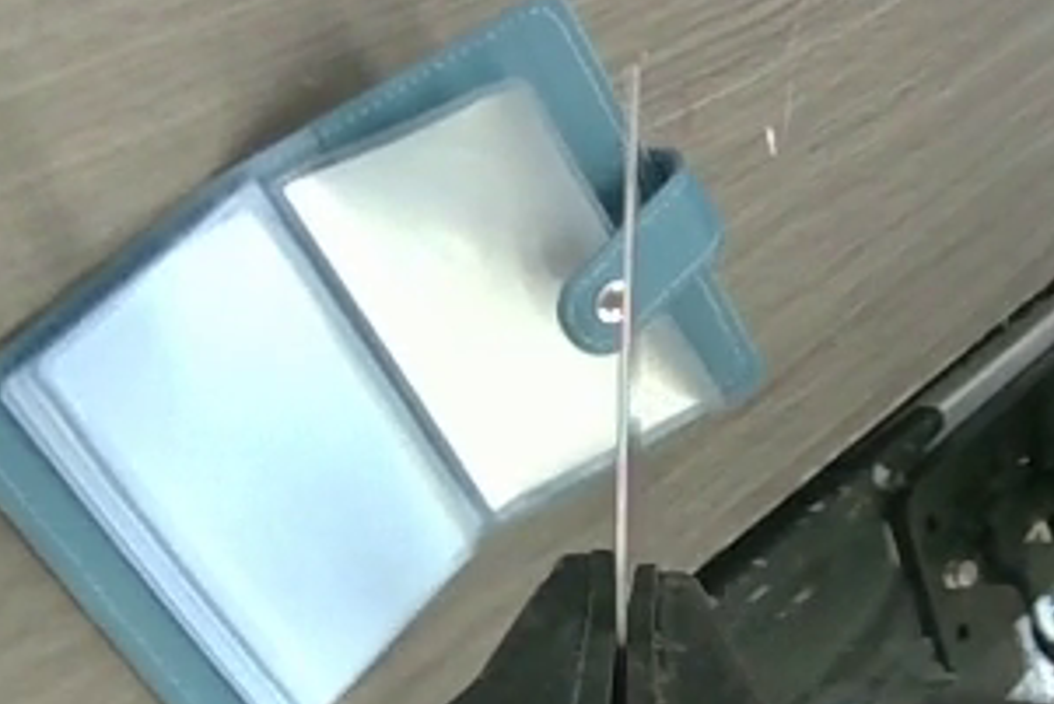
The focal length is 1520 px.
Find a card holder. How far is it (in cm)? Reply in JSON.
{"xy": [316, 383], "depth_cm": 31.8}
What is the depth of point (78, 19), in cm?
29.7
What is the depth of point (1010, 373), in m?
0.53
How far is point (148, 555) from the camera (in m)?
0.30
